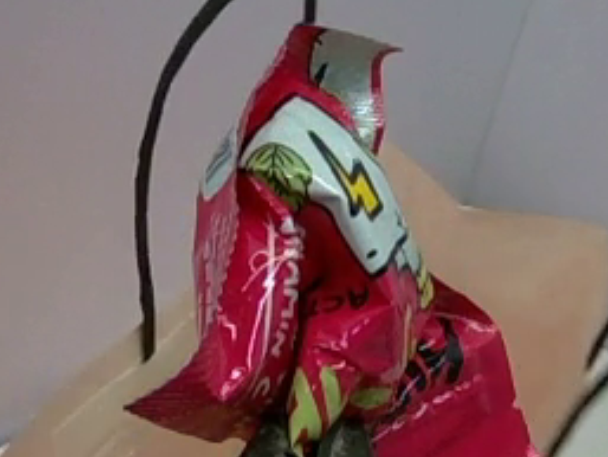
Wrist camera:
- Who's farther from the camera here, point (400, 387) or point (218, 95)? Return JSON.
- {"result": "point (218, 95)"}
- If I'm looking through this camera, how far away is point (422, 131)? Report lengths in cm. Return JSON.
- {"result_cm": 71.4}
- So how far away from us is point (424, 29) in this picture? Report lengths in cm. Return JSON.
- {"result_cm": 64.1}
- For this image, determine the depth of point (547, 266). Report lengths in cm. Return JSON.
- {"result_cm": 31.8}
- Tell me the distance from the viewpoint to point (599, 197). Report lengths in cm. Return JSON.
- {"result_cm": 73.1}
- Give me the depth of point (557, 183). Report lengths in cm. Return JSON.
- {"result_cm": 75.6}
